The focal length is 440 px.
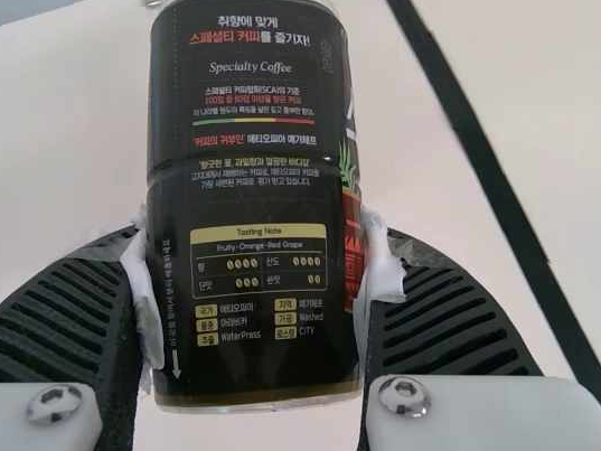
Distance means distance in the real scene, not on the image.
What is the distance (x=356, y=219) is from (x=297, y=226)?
17mm

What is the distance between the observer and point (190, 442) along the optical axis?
0.252m

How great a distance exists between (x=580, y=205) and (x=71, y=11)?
1.278ft

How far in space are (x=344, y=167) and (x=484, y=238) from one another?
21.7 centimetres

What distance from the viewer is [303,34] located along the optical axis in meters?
0.107

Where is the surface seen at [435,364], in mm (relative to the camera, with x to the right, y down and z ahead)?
(23, 24, 76)

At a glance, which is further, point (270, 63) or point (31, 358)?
point (270, 63)

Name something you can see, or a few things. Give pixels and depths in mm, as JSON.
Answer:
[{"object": "coffee bottle", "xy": [250, 195], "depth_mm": 97}]

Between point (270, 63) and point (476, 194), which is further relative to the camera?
point (476, 194)

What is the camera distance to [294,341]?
95mm

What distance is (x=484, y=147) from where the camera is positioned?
308mm

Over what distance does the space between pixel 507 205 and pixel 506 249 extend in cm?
3.0

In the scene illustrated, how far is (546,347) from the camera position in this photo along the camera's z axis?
275mm

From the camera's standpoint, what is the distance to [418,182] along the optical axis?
0.299m

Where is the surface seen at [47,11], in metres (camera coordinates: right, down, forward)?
(-0.202, -0.171, 0.348)

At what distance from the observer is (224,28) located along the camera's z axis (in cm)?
10.3

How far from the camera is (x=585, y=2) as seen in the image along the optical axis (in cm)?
34.2
